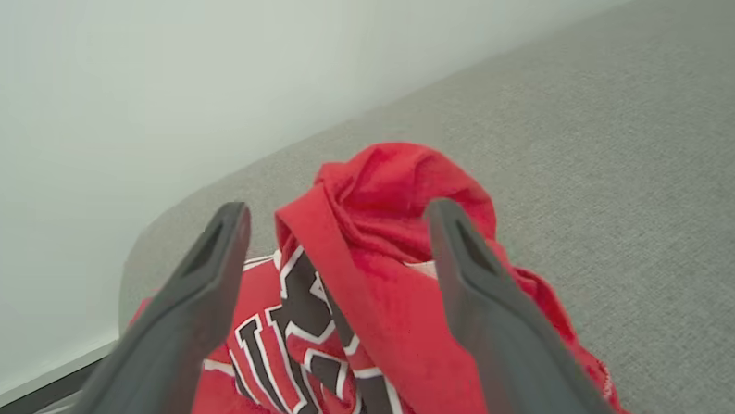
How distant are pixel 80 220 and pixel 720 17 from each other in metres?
0.712

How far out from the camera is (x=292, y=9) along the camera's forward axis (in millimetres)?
466

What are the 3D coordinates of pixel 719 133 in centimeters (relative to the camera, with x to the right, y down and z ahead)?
(24.2, -5.1, 33.1)

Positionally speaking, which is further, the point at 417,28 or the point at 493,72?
the point at 417,28

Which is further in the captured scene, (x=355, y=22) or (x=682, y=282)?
(x=355, y=22)

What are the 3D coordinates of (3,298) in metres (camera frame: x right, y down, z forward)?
(-0.462, 0.118, 0.540)

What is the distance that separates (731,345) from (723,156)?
0.144 meters

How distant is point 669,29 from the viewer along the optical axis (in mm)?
441

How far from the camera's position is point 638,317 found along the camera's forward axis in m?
0.245

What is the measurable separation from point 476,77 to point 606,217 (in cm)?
19.5

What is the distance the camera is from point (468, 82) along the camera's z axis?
42.8 centimetres

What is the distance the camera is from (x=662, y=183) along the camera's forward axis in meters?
0.305

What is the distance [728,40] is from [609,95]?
140 mm

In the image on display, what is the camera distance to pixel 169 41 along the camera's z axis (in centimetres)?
43.6

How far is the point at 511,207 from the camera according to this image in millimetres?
307

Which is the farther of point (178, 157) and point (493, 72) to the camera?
point (178, 157)

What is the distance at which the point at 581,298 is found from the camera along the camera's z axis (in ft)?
0.838

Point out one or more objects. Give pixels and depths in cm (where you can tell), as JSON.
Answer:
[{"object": "grey sofa", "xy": [703, 169], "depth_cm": 30.9}, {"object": "numbered red jersey", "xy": [370, 282]}]
